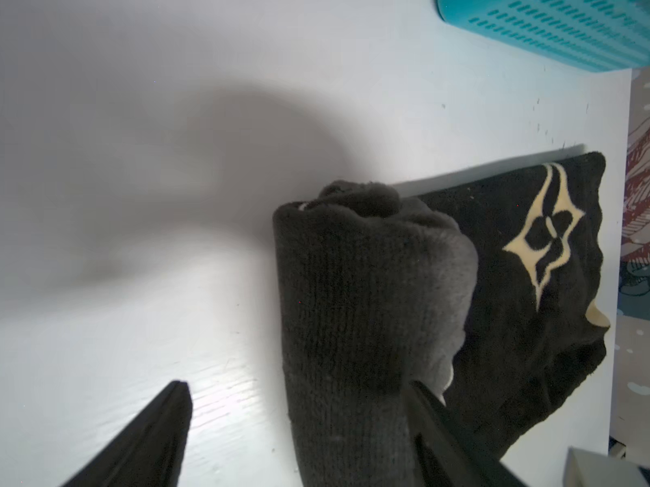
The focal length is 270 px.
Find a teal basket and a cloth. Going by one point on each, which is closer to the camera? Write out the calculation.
Teal basket: pixel (594, 34), depth ≈ 22.0 cm
Cloth: pixel (527, 214), depth ≈ 25.7 cm
Compare the depths: 22.0 < 25.7
Answer: teal basket
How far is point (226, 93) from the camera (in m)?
0.145
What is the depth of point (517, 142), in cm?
27.1
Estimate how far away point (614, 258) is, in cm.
40.8
